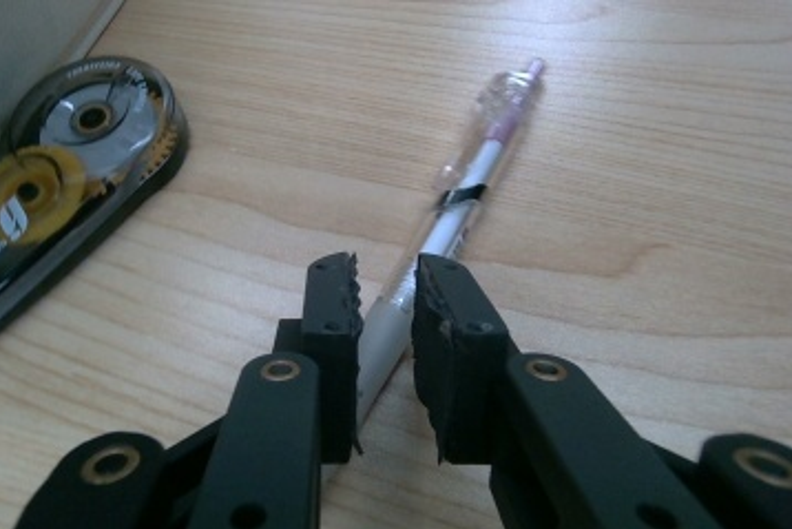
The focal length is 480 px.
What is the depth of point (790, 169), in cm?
13.5
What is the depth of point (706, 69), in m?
0.154
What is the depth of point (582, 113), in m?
0.148
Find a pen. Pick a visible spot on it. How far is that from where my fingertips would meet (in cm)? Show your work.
Where the fingertips would meet: at (381, 302), depth ~ 11.2 cm
Pen: at (503, 105), depth ~ 15.1 cm
Forward = object depth - fingertip depth = 15.1 - 11.2 = 3.9 cm
Right of the fingertips ~ 4.2 cm
Down from the fingertips ~ -5.9 cm
Total distance = sqrt(forward**2 + right**2 + down**2) = sqrt(3.9**2 + 4.2**2 + (-5.9)**2) = 8.2 cm
